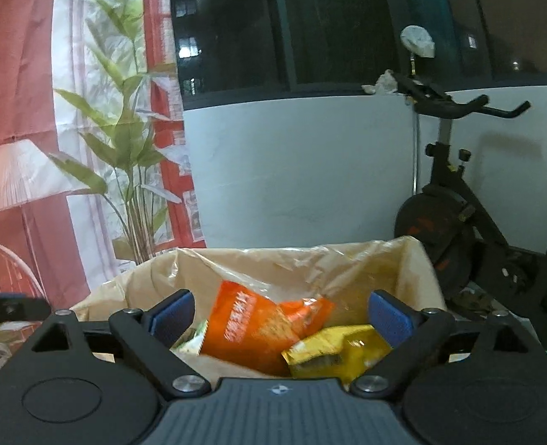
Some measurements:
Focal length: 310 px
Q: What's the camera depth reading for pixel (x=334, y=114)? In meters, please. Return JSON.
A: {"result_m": 1.30}
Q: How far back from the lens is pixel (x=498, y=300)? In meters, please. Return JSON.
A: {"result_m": 0.91}
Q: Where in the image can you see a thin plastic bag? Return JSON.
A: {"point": [283, 262]}
